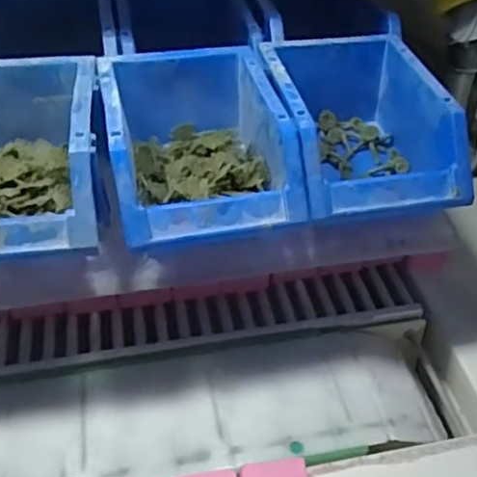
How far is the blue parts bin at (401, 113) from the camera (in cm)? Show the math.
Endpoints: (259, 46), (472, 200)
Actual span ≈ 20.8 cm
Span in pixels = √((472 − 259)² + (200 − 46)²) = 263 px
Focal length ≈ 630 px
Depth = focal length × actual span / span in pixels = 630 × 20.8 / 263 = 49.8 cm
